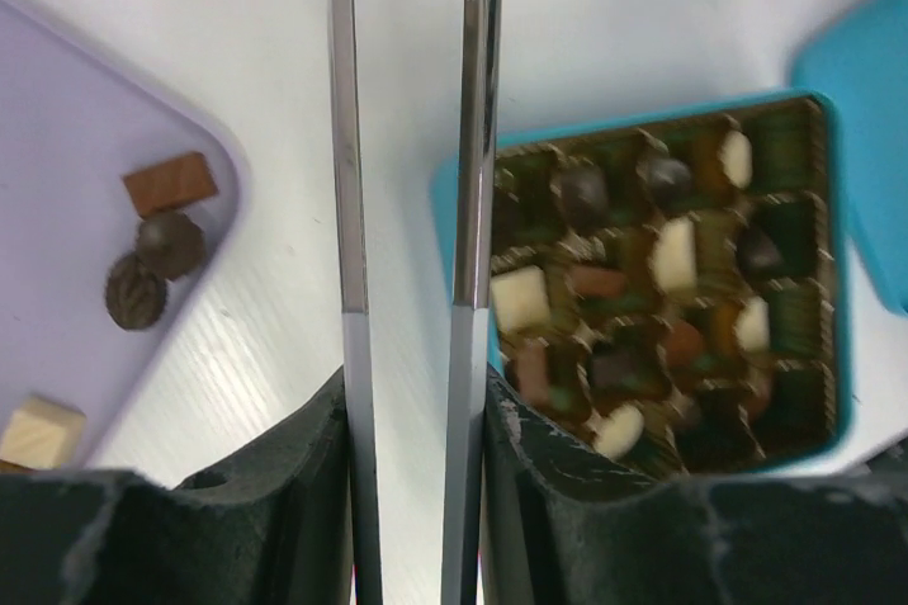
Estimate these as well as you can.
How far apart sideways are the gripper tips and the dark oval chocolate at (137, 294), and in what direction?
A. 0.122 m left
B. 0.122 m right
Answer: A
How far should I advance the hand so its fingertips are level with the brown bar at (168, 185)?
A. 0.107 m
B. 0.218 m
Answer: A
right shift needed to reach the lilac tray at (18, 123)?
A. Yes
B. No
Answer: B
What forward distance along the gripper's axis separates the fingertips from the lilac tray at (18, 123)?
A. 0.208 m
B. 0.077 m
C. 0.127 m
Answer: C
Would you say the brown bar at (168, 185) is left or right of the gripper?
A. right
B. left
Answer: B
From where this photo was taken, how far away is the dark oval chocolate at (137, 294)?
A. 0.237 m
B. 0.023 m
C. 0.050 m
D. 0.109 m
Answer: A
